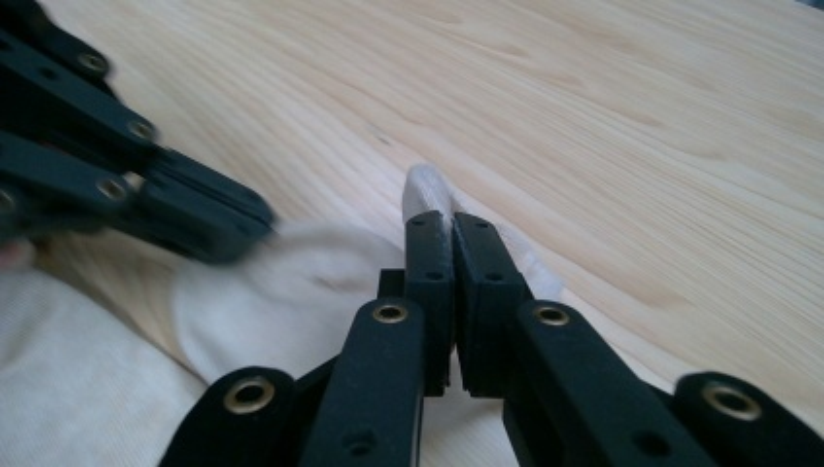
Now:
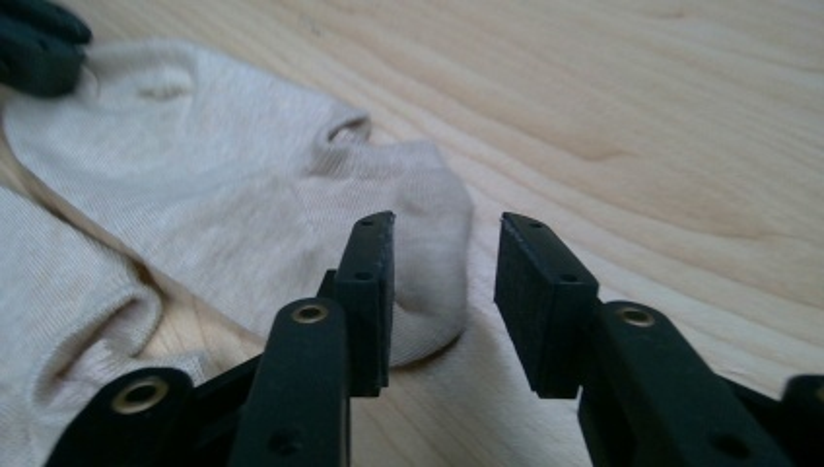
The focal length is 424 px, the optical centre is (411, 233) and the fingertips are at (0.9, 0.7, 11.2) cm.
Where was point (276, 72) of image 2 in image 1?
[345, 181]
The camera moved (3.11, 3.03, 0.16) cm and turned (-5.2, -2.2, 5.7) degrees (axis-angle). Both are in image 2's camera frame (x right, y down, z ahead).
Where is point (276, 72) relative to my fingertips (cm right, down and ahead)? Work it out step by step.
In image 1: (345, 181)
Lens distortion: small
Without the rotation = (345, 181) rotated by (5.2, 2.2, -5.7) degrees = (354, 148)
Shift in x = 354 - 276 = 78 px
Pixels from centre = 354 - 411 = -57 px
Depth = (focal length * move right - pixels from centre * move ahead) / shift = (424 * 3.11 - (-57) * 0.16) / 78 = (1318.64 - (-9.12)) / 78 = 1327.76 / 78 = 17.0 cm
Right of the camera = (x - centre x) * depth / focal length = (276 - 411) * 17.0 / 424 = -5.4 cm
Down from the camera = (y - centre y) * depth / focal length = (72 - 233) * 17.0 / 424 = -6.5 cm
Offset = (right, down, depth) - fingertips = (-5.4, -6.5, 17.0) - (0.9, 0.7, 11.2) = (-6.3, -7.2, 5.8) cm
Between the fingers? no
